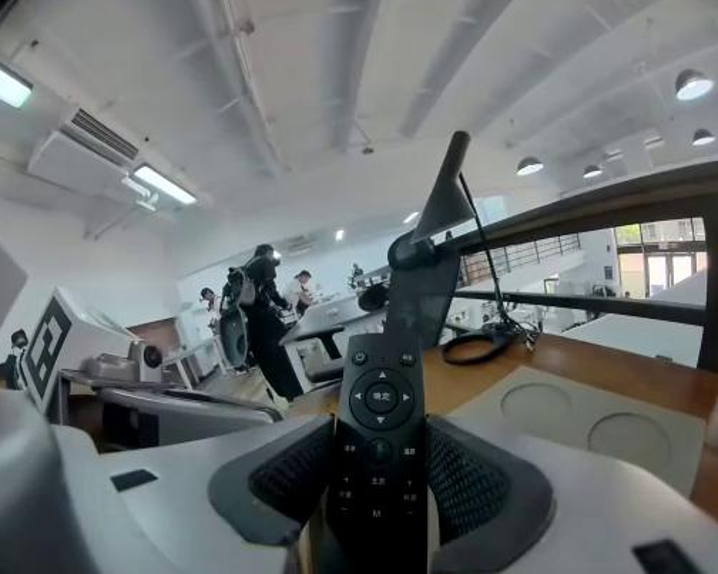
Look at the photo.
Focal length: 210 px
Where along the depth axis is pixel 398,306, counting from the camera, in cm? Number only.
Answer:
98.6
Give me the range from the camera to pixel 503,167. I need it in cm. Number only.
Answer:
384.7
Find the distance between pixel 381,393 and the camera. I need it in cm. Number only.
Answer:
10.6
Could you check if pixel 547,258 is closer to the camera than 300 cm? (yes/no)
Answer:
no
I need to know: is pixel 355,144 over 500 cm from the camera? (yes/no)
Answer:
no
